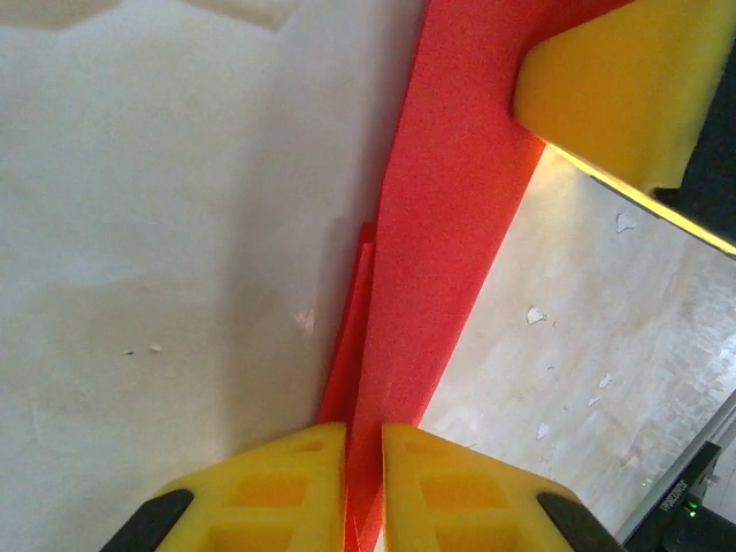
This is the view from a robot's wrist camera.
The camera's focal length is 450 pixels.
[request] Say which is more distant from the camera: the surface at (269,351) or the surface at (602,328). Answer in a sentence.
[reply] Of the surface at (269,351) and the surface at (602,328), the one sitting further away is the surface at (602,328).
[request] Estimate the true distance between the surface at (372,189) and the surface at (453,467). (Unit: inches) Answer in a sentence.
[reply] Going straight from the surface at (372,189) to the surface at (453,467) covers 1.9 in.
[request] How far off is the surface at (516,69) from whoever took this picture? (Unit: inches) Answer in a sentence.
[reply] The camera sees the surface at (516,69) at a depth of 3.7 in.
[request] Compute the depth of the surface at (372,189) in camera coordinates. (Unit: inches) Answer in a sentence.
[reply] The surface at (372,189) is at a depth of 3.2 in.
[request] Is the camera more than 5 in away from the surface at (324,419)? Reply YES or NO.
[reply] NO
